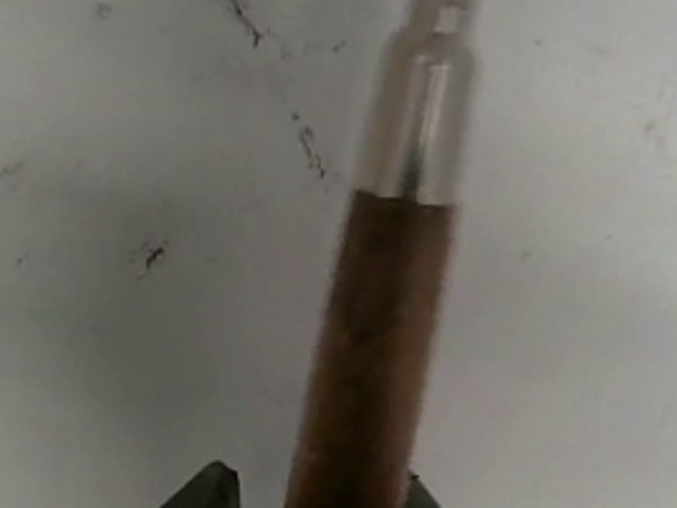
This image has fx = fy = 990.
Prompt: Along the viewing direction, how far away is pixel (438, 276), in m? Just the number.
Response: 0.123

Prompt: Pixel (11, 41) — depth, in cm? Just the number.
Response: 11.6

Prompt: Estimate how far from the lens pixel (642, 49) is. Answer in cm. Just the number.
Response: 12.7

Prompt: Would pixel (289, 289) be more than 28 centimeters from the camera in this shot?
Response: No.

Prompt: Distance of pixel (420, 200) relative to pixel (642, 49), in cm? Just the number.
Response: 3.4

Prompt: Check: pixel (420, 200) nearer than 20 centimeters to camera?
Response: Yes.

